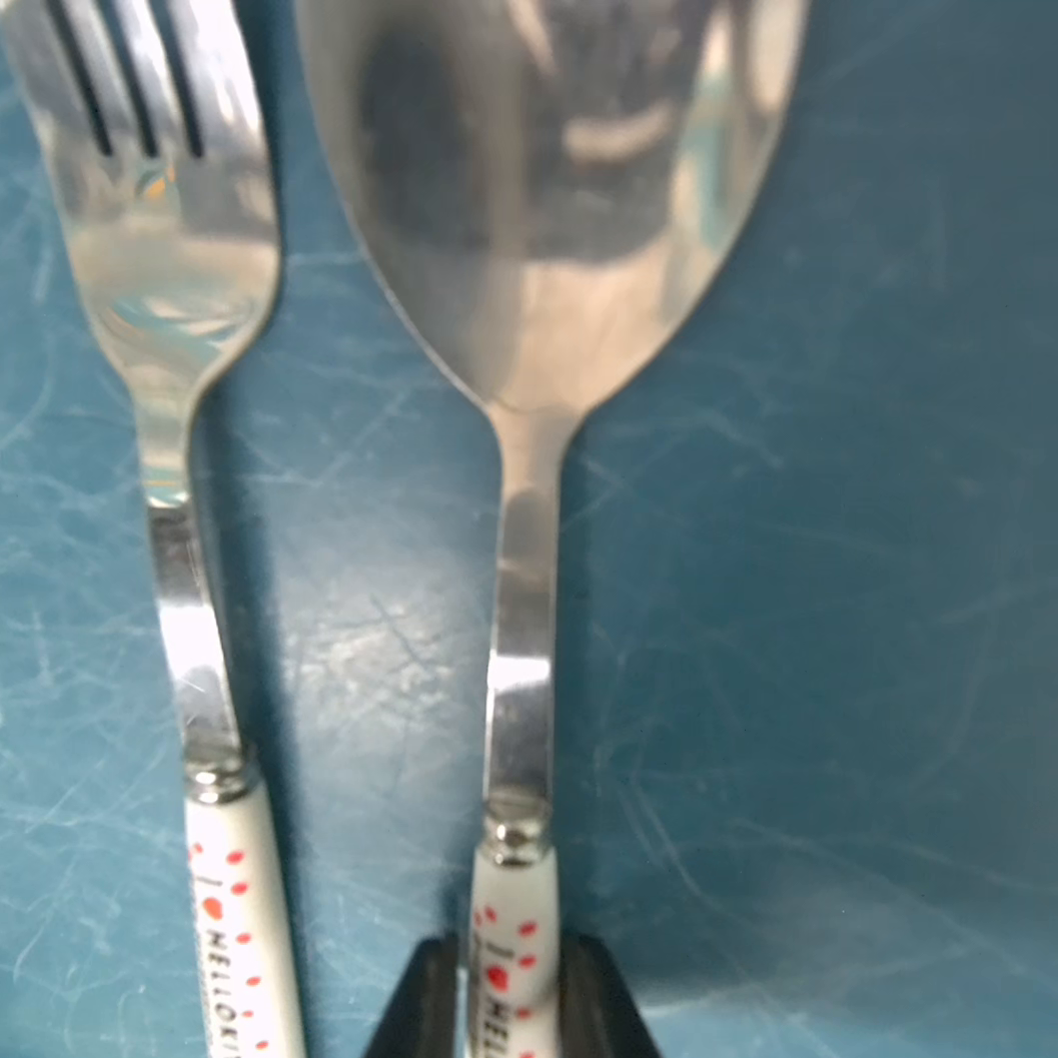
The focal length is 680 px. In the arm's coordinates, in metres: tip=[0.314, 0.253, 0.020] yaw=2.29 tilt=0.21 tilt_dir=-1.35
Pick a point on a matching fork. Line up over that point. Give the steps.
Matching fork: pixel (136, 77)
Going straight down, the gripper lands at: (510, 977)
Offset right in the picture ≈ -0.034 m
Offset up in the picture ≈ 0.100 m
Picture right, in the arm's axes = (cos(yaw), sin(yaw)) = (cos(2.29), sin(2.29)) = (-0.659, 0.752)
Picture up, in the arm's axes = (-sin(yaw), cos(yaw)) = (-0.752, -0.659)
Move = offset right * picture right + offset up * picture up = -0.034 * (-0.659, 0.752) + 0.100 * (-0.752, -0.659) = (-0.053, -0.091) m
New position = tip + move = (0.314, 0.253) + (-0.053, -0.091) = (0.261, 0.162) m
Distance to move = sqrt((-0.053)^2 + (-0.091)^2) = 0.105 m
Lined up before the move (within 0.02 m)? 0.105 >= 0.02, so no
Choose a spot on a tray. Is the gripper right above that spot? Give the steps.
Tray: pixel (1024, 582)
Going straight down, the gripper lands at: (510, 977)
Offset right in the picture ≈ 0.051 m
Offset up in the picture ≈ 0.059 m
Picture right, in the arm's axes = (cos(yaw), sin(yaw)) = (cos(2.29), sin(2.29)) = (-0.659, 0.752)
Picture up, in the arm's axes = (-sin(yaw), cos(yaw)) = (-0.752, -0.659)
Move = offset right * picture right + offset up * picture up = 0.051 * (-0.659, 0.752) + 0.059 * (-0.752, -0.659) = (-0.078, -0.001) m
New position = tip + move = (0.314, 0.253) + (-0.078, -0.001) = (0.236, 0.252) m
Distance to move = sqrt((-0.078)^2 + (-0.001)^2) = 0.078 m
Lined up (within 0.02 m)? 0.078 >= 0.02, so no
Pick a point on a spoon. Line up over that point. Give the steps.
Spoon: pixel (551, 139)
Going straight down, the gripper lands at: (510, 977)
Offset right in the picture ≈ 0.004 m
Offset up in the picture ≈ 0.094 m
Picture right, in the arm's axes = (cos(yaw), sin(yaw)) = (cos(2.29), sin(2.29)) = (-0.659, 0.752)
Picture up, in the arm's axes = (-sin(yaw), cos(yaw)) = (-0.752, -0.659)
Move = offset right * picture right + offset up * picture up = 0.004 * (-0.659, 0.752) + 0.094 * (-0.752, -0.659) = (-0.073, -0.059) m
New position = tip + move = (0.314, 0.253) + (-0.073, -0.059) = (0.241, 0.194) m
Distance to move = sqrt((-0.073)^2 + (-0.059)^2) = 0.094 m
Lined up before the move (within 0.02 m)? 0.094 >= 0.02, so no
